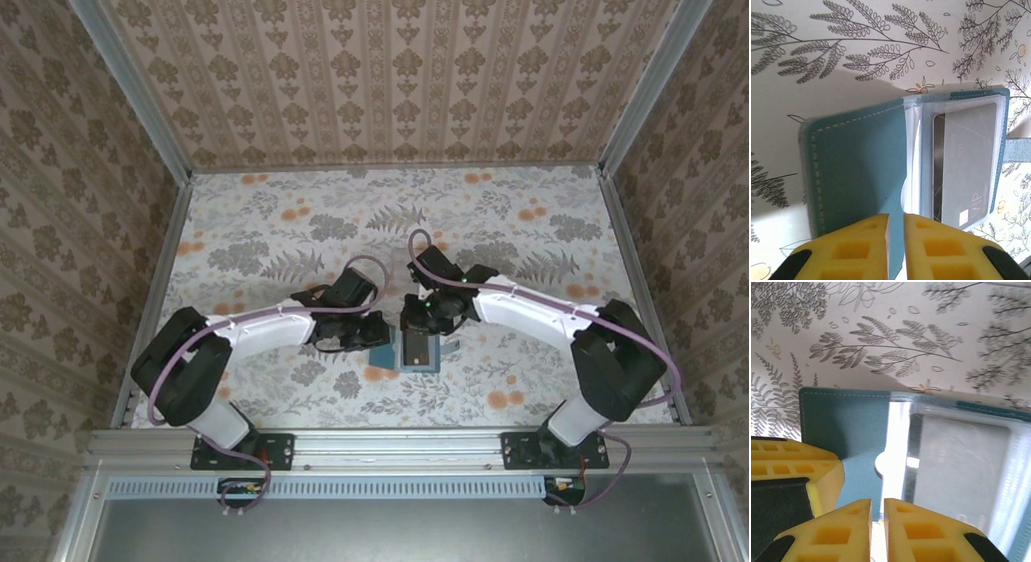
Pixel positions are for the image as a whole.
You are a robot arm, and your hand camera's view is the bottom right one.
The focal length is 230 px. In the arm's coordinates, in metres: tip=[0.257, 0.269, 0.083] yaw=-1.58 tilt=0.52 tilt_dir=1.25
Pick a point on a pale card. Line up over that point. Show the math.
Pale card: at (961, 463)
Going straight down, the gripper lands at: (922, 453)
Gap right in the picture ≈ 0.024 m
Gap up in the picture ≈ -0.002 m
Picture right, in the arm's axes = (cos(yaw), sin(yaw)) = (cos(-1.58), sin(-1.58)) = (-0.009, -1.000)
Picture up, in the arm's axes = (-sin(yaw), cos(yaw)) = (1.000, -0.009)
Move = gap right × picture right + gap up × picture up = 0.024 × (-0.009, -1.000) + (-0.002) × (1.000, -0.009) = (-0.002, -0.024) m
Target = tip + move = (0.257, 0.269) + (-0.002, -0.024) = (0.255, 0.245) m
Distance to move = √((-0.002)² + (-0.024)²) = 0.024 m
Lined up before moving (within 0.02 m)? 0.024 ≥ 0.02, so no
